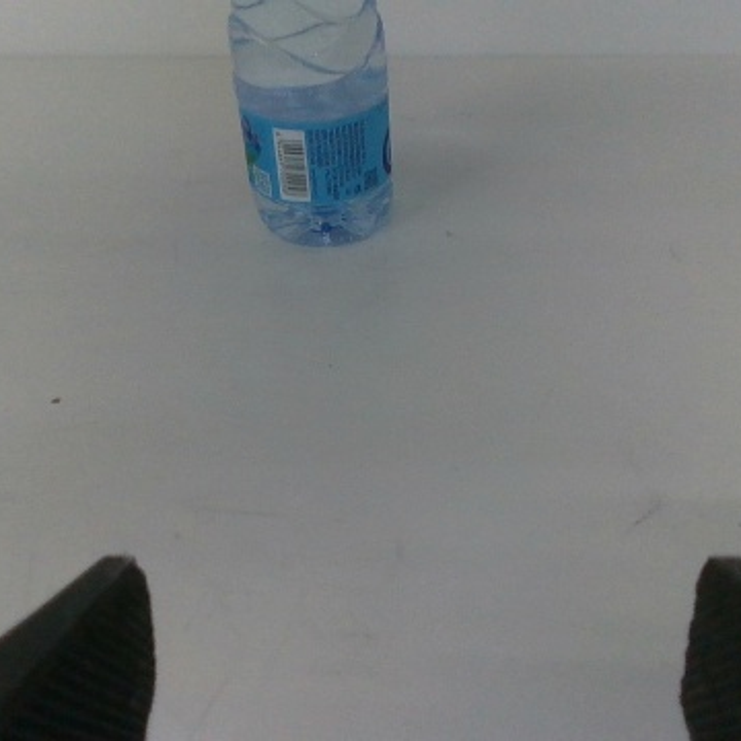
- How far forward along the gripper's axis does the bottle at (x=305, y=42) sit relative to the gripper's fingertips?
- Approximately 11.4 inches.
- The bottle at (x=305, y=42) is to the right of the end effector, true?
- nope
